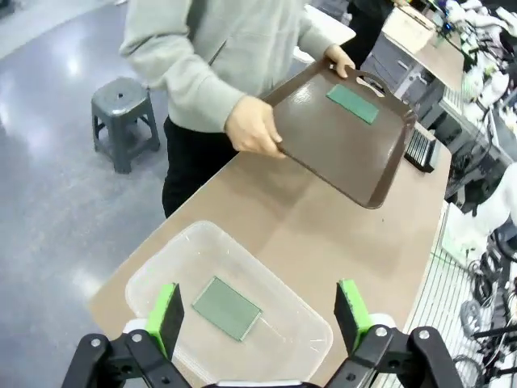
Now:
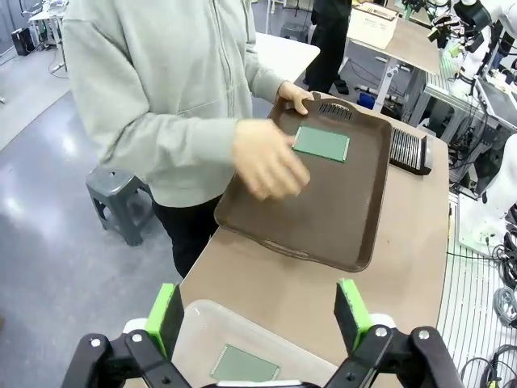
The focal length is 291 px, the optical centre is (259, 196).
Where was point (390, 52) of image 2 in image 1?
[418, 58]
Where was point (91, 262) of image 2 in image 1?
[74, 181]
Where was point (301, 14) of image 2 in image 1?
[339, 0]
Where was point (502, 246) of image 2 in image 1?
[478, 262]
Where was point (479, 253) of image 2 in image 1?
[457, 262]
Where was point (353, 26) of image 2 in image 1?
[391, 23]
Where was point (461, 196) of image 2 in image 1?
[452, 205]
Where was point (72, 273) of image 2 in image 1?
[52, 188]
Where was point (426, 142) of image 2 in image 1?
[434, 145]
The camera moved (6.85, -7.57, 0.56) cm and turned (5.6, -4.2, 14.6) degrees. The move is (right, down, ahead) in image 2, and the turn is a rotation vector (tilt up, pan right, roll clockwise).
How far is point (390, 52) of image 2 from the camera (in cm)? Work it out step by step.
Same point in image 1: (418, 58)
Lens distortion: too large to triangulate
Depth ≈ 148.1 cm
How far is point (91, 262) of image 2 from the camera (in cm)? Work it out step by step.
Same point in image 1: (74, 181)
Lens distortion: too large to triangulate
Depth ≈ 150.4 cm
